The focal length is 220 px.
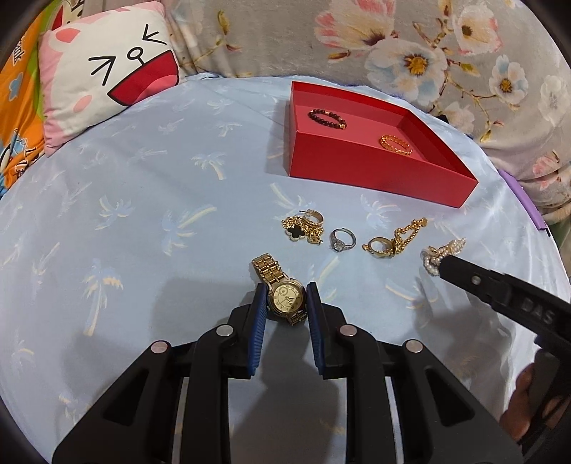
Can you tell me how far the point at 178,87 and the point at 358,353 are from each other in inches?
20.08

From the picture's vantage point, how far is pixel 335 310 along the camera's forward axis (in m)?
0.092

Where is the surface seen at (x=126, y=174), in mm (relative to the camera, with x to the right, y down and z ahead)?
(-171, -61, 184)

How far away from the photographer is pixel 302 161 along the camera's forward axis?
0.641ft

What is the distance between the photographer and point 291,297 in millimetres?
115

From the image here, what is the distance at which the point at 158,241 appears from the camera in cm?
14.1

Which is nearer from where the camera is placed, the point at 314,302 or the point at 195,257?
the point at 314,302

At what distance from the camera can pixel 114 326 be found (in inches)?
3.76

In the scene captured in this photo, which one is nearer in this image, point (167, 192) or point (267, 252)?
point (267, 252)

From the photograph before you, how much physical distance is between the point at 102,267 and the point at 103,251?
0.015 meters

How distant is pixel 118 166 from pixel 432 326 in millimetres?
341

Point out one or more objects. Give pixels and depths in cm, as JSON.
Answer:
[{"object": "gold watch", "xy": [285, 299], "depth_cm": 11.5}]

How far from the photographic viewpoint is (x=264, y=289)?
11.1 cm

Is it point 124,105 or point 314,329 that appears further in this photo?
point 124,105

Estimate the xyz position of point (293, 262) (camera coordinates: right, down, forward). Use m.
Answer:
(0.005, 0.021, 0.147)

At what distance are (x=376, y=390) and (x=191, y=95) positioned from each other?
467mm

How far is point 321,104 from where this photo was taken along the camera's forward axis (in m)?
0.353

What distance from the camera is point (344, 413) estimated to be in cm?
8.6
